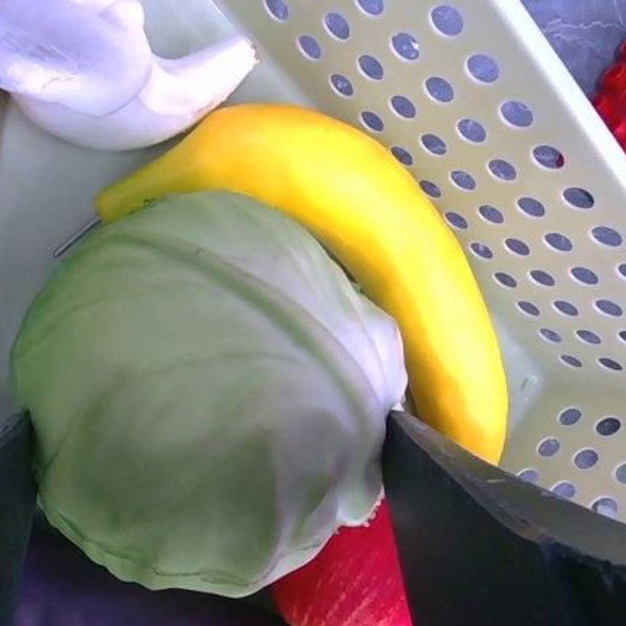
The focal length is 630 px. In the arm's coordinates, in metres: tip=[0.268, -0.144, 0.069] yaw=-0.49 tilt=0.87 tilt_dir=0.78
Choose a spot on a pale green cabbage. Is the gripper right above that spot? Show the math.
Pale green cabbage: at (211, 374)
Going straight down, the gripper lands at: (211, 429)
Gap right in the image: about -0.008 m
Gap up in the image: about 0.016 m
Image right, in the arm's axes = (cos(yaw), sin(yaw)) = (cos(-0.49), sin(-0.49)) = (0.882, -0.471)
Image up, in the arm's axes = (-sin(yaw), cos(yaw)) = (0.471, 0.882)
Move = gap right * image right + gap up * image up = -0.008 * (0.882, -0.471) + 0.016 * (0.471, 0.882) = (0.000, 0.018) m
Goal = tip + move = (0.268, -0.144) + (0.000, 0.018) = (0.268, -0.126) m
Length of the move = sqrt(0.000^2 + 0.018^2) = 0.018 m
Lined up (within 0.02 m)? 0.018 < 0.02, so yes
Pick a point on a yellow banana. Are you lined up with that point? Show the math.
Yellow banana: at (280, 153)
Going straight down, the gripper lands at: (211, 429)
Gap right in the image: about 0.028 m
Gap up in the image: about 0.071 m
Image right, in the arm's axes = (cos(yaw), sin(yaw)) = (cos(-0.49), sin(-0.49)) = (0.882, -0.471)
Image up, in the arm's axes = (-sin(yaw), cos(yaw)) = (0.471, 0.882)
Move = gap right * image right + gap up * image up = 0.028 * (0.882, -0.471) + 0.071 * (0.471, 0.882) = (0.058, 0.049) m
Goal = tip + move = (0.268, -0.144) + (0.058, 0.049) = (0.326, -0.095) m
Length of the move = sqrt(0.058^2 + 0.049^2) = 0.076 m
Lined up (within 0.02 m)? 0.076 >= 0.02, so no
